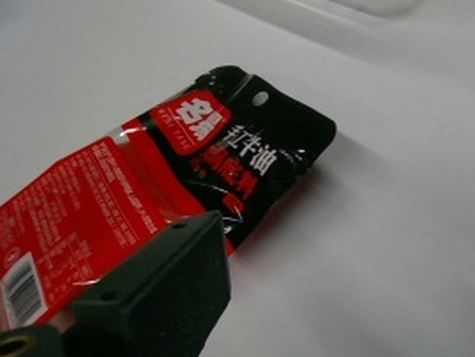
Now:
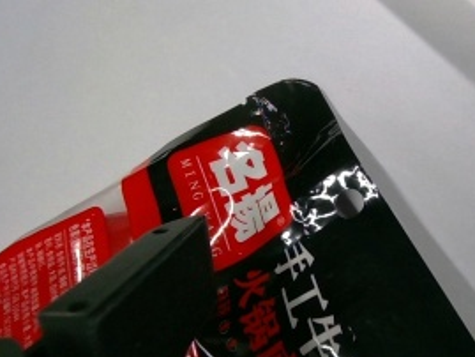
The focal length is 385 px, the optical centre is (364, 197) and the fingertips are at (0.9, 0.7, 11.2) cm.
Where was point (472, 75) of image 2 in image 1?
[325, 43]
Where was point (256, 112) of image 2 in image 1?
[203, 83]
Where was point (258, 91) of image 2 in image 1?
[201, 75]
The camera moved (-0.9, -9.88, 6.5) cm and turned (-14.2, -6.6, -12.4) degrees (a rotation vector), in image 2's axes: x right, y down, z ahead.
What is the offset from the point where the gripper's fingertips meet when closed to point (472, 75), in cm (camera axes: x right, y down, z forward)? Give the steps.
In image 1: (325, 43)
Lens distortion: small
Without the rotation = (325, 43) rotated by (14.2, 6.6, 12.4) degrees = (417, -83)
Shift in y = -83 - 75 = -158 px
Pixels from centre = -83 - 197 = -280 px
Depth = (focal length * move down - pixels from centre * move ahead) / shift = (385 * (-9.88) - (-280) * 6.5) / (-158) = (-3803.8 - (-1820)) / (-158) = -1983.8 / (-158) = 12.6 cm
Right of the camera = (x - centre x) * depth / focal length = (472 - 364) * 12.6 / 385 = 3.5 cm
Down from the camera = (y - centre y) * depth / focal length = (75 - 197) * 12.6 / 385 = -4.0 cm
Offset = (right, down, depth) - fingertips = (3.5, -4.0, 12.6) - (0.9, 0.7, 11.2) = (2.6, -4.7, 1.4) cm
Between the fingers? no
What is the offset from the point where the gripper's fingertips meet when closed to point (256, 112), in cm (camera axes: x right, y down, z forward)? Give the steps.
In image 1: (203, 83)
Lens distortion: small
Without the rotation = (203, 83) rotated by (14.2, 6.6, 12.4) degrees = (277, -55)
Shift in y = -55 - 112 = -167 px
Pixels from centre = -55 - 197 = -252 px
Depth = (focal length * move down - pixels from centre * move ahead) / shift = (385 * (-9.88) - (-252) * 6.5) / (-167) = (-3803.8 - (-1638)) / (-167) = -2165.8 / (-167) = 13.0 cm
Right of the camera = (x - centre x) * depth / focal length = (256 - 364) * 13.0 / 385 = -3.6 cm
Down from the camera = (y - centre y) * depth / focal length = (112 - 197) * 13.0 / 385 = -2.9 cm
Offset = (right, down, depth) - fingertips = (-3.6, -2.9, 13.0) - (0.9, 0.7, 11.2) = (-4.5, -3.6, 1.8) cm
Between the fingers? no
